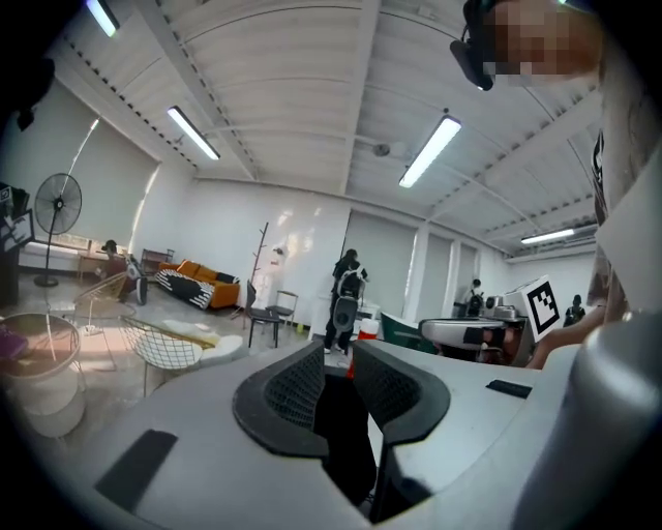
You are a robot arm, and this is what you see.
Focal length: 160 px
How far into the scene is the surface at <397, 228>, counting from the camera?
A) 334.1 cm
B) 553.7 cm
A
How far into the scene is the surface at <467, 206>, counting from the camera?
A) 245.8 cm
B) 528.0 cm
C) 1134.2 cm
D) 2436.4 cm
A
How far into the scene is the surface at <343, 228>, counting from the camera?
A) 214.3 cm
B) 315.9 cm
B
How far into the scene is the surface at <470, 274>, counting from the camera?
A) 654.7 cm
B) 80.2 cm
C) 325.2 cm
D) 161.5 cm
C
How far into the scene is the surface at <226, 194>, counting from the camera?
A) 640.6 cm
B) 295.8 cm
B
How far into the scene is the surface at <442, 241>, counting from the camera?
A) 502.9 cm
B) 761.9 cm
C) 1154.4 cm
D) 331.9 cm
D
